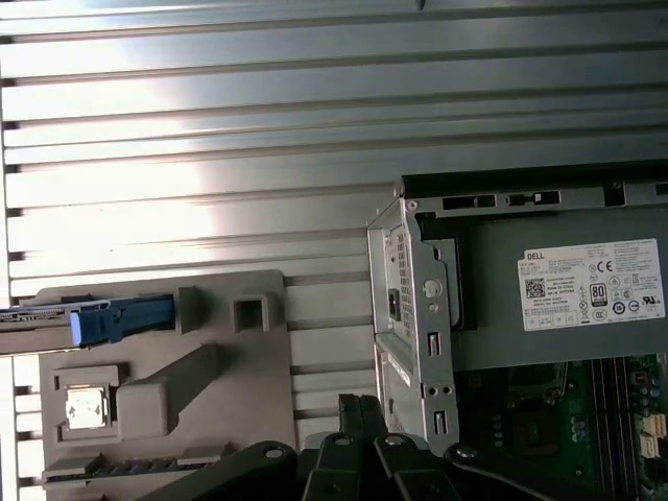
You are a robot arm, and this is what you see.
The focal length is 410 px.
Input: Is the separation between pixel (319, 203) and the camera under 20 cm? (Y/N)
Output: N
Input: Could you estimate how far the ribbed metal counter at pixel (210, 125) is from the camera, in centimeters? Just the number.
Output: 37.7
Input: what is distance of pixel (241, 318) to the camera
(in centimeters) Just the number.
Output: 34.4
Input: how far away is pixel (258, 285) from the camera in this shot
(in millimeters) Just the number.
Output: 368
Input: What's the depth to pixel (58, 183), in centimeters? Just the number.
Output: 37.2
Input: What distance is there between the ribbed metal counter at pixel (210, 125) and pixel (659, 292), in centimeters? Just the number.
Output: 35.7
